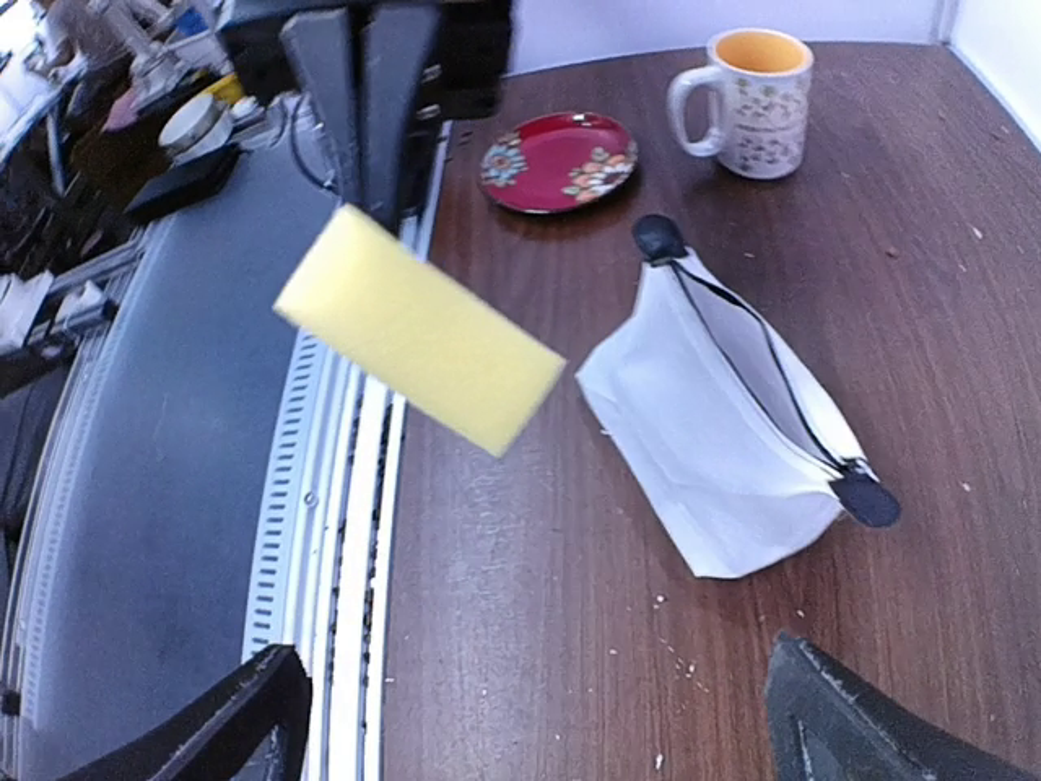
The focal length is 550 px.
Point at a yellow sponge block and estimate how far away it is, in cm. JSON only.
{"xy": [378, 305], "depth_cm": 12.4}
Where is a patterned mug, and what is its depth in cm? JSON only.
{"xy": [745, 126], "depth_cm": 40.9}
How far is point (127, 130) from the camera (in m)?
2.126
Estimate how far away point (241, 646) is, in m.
0.363
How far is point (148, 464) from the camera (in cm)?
47.7
